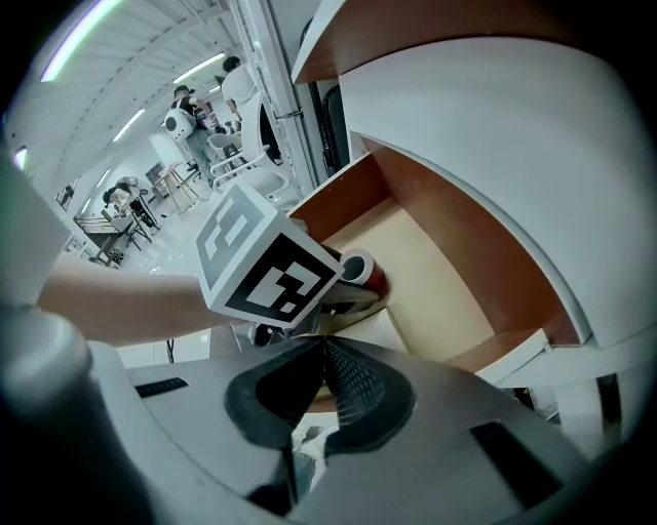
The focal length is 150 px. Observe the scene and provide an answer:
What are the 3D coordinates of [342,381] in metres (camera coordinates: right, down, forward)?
(0.010, 0.075, 0.081)

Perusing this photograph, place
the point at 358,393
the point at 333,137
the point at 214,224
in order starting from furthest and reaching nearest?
1. the point at 333,137
2. the point at 214,224
3. the point at 358,393

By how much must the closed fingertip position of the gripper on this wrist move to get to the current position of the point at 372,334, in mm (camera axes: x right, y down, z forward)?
(65, 43, 78)

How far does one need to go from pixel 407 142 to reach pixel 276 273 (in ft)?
0.47

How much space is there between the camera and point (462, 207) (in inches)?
3.59

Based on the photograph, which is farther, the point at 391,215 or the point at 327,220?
the point at 327,220

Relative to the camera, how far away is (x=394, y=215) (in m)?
0.26

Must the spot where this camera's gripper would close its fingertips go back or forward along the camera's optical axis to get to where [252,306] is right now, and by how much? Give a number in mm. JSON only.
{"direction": "back", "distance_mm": 23}

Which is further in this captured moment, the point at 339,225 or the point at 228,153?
the point at 228,153

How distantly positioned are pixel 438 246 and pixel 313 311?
0.19 metres

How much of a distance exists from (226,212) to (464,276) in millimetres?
240

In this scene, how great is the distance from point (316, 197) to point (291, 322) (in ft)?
0.68

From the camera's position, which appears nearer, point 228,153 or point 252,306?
point 252,306

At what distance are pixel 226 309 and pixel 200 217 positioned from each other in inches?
118.73

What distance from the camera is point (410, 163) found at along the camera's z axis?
12.6 centimetres

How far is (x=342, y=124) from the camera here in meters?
0.35

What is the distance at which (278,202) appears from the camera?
51.55 inches

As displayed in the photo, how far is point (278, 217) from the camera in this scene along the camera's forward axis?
0.07 m

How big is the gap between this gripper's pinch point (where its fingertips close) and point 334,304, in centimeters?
5.4

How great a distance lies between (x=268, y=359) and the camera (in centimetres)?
6.8

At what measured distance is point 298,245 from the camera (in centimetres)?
8.0

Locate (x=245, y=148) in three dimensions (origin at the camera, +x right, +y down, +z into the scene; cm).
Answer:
(-54.3, -75.6, 83.8)

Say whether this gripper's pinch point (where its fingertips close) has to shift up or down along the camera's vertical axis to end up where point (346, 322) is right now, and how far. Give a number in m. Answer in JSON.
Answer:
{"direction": "down", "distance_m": 0.043}

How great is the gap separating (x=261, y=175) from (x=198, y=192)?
3323 mm

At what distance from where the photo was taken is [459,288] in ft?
0.52

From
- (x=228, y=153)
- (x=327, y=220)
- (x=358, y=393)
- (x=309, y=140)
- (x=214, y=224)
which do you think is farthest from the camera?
(x=228, y=153)

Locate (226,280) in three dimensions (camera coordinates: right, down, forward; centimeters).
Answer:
(-5.0, 1.0, 6.9)
